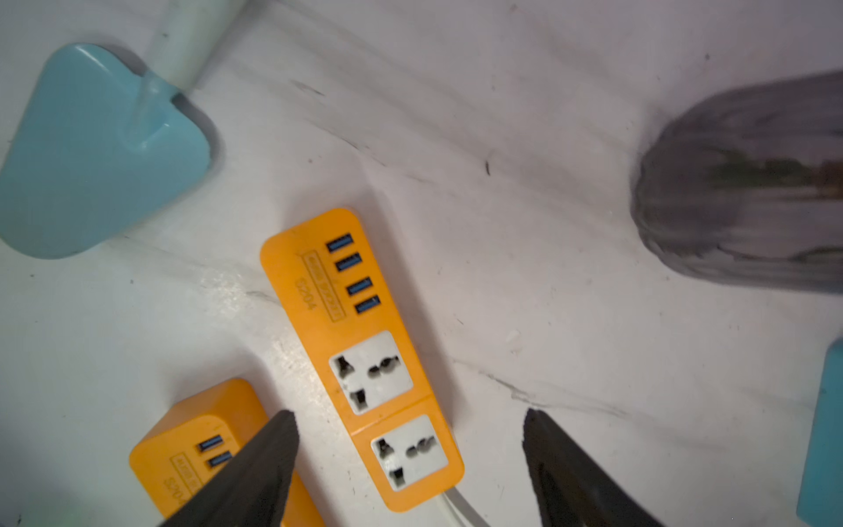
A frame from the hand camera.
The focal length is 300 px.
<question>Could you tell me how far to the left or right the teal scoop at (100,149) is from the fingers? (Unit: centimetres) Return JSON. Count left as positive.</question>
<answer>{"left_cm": 14.9}</answer>
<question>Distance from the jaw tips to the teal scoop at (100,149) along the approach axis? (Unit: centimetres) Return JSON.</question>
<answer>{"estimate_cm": 8.3}</answer>
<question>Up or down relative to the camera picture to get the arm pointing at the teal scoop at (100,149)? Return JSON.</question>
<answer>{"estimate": "up"}</answer>
